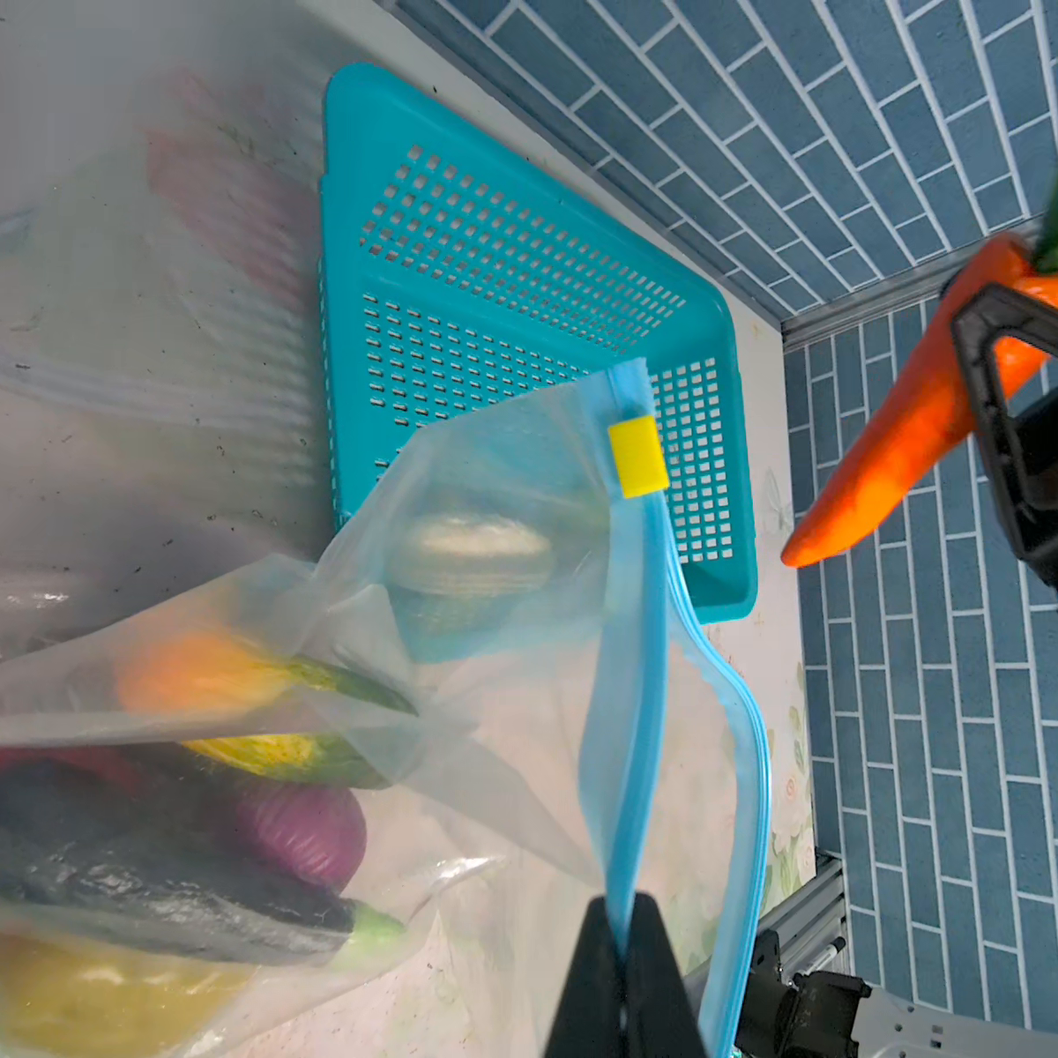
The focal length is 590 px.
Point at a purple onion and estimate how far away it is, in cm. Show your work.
Position in the image: (301, 828)
Edge pixels: (244, 793), (364, 853)
Size in pixels = sqrt((364 - 244)^2 + (853 - 793)^2) = 134 px
Physical size ≈ 6.2 cm
Distance = focal length * physical size / size in pixels = 590 * 6.2 / 134 = 27.3 cm
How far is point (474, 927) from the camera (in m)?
0.38
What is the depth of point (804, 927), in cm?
73.0
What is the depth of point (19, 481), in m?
0.25
